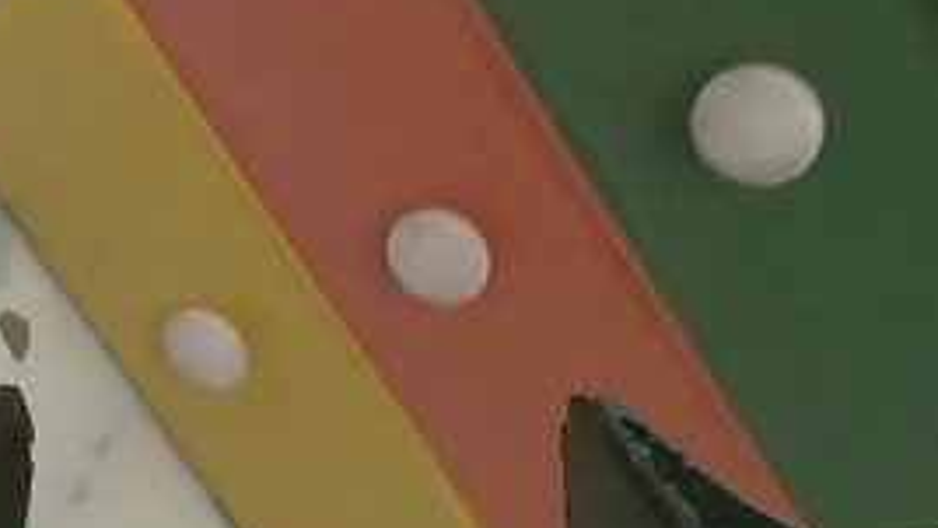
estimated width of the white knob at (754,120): 2.2 cm
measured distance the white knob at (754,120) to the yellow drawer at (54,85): 15.8 cm
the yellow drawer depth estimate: 30.9 cm
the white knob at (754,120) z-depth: 22.9 cm
